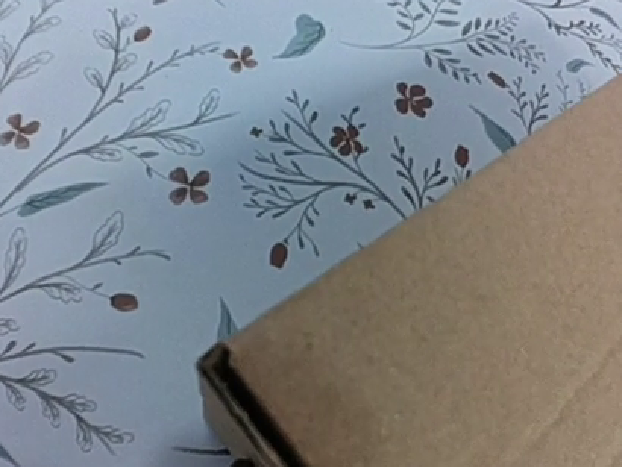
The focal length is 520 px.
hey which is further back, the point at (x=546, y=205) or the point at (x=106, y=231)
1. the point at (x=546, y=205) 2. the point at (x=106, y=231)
2.
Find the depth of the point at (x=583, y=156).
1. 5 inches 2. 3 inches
2.
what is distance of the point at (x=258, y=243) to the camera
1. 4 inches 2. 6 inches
2.
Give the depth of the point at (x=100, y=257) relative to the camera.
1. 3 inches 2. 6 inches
2.
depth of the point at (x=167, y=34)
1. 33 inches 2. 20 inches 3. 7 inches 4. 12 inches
3.
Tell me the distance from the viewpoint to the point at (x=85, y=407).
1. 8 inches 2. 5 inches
2.
